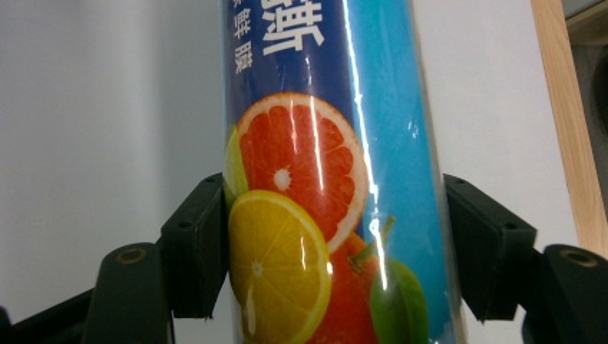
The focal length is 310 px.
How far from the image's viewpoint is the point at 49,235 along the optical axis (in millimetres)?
165

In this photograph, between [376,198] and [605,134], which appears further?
[605,134]

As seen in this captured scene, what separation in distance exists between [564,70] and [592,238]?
197mm

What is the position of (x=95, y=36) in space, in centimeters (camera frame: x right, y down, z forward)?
(-12.5, -8.1, 18.6)

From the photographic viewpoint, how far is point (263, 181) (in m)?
0.07

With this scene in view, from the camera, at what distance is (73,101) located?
17.8 cm

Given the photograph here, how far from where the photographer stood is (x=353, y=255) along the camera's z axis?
2.58 inches

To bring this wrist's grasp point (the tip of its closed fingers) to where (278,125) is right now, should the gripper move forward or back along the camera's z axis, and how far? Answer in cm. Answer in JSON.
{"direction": "back", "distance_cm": 4.0}

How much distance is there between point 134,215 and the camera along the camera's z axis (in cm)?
18.0

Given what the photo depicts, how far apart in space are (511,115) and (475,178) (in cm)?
8.3

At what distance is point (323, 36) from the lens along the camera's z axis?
7.2 cm

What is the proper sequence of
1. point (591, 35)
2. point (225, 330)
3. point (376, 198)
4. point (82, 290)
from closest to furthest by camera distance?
point (376, 198), point (82, 290), point (225, 330), point (591, 35)

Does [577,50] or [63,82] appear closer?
[63,82]

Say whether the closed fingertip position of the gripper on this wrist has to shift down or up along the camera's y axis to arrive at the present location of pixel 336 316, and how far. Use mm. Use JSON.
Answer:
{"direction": "down", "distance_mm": 23}

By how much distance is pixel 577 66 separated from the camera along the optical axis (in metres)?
1.25

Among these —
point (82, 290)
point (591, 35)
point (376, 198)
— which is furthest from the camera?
point (591, 35)

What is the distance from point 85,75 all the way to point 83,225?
0.287 feet

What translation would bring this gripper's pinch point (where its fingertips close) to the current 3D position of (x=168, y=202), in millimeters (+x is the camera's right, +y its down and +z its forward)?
(-90, 12, 75)

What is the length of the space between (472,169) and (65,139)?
0.986 feet

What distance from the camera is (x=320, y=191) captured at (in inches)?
2.68

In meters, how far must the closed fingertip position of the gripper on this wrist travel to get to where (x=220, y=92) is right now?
0.13

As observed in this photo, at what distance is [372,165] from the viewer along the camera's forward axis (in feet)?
0.23

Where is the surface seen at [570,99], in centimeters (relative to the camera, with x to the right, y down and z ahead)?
(31.6, -8.5, 36.6)

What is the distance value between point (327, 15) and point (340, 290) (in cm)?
6.2

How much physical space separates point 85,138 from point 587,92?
1.68 meters

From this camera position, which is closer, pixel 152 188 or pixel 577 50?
pixel 152 188

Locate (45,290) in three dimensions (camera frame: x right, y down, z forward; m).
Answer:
(-0.135, 0.062, 0.161)
